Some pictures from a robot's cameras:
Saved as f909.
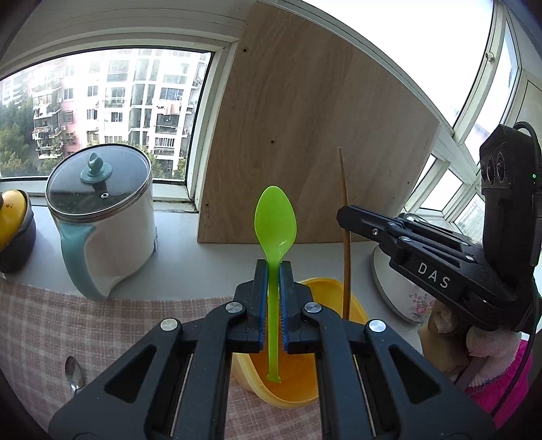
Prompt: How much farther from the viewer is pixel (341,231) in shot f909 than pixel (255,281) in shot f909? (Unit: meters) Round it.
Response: 0.40 m

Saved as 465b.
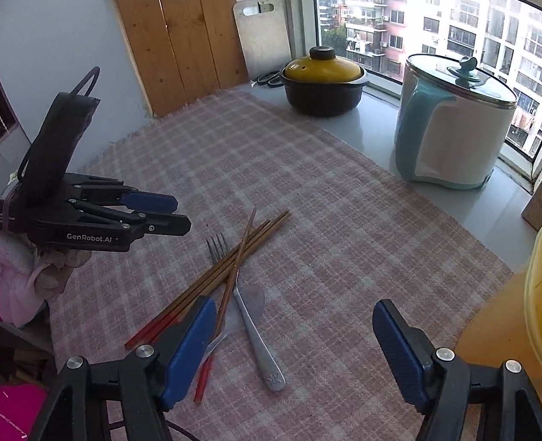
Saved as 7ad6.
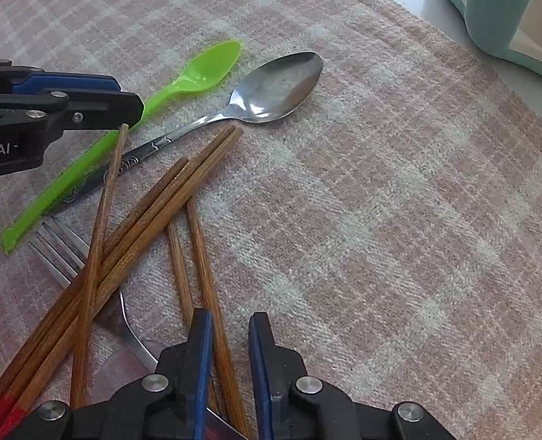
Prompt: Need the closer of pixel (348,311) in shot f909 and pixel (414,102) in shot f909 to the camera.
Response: pixel (348,311) in shot f909

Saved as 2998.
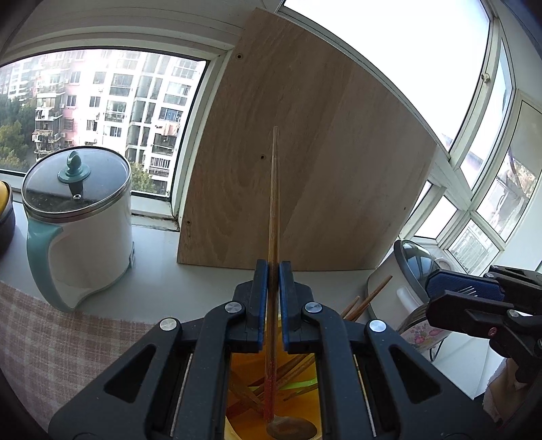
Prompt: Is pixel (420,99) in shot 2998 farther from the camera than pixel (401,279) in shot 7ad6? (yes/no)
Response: yes

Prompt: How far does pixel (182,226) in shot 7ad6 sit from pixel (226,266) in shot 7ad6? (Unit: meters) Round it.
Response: 0.03 m

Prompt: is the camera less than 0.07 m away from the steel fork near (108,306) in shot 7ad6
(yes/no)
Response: no

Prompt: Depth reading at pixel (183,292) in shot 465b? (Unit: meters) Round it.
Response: 0.27 m

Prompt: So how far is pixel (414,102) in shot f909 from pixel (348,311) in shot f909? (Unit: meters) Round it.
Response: 0.45 m

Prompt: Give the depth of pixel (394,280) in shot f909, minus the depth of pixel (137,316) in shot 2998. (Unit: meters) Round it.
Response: 0.15 m

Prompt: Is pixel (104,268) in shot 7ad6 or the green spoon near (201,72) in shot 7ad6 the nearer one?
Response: pixel (104,268) in shot 7ad6

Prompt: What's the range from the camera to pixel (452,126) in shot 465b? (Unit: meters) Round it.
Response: 0.23 m

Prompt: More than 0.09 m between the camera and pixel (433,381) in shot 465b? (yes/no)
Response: no

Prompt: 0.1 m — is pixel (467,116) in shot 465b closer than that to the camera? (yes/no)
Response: no

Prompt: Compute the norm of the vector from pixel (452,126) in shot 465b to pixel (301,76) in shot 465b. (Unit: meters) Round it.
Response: 0.27 m

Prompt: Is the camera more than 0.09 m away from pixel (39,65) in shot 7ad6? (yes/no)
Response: yes

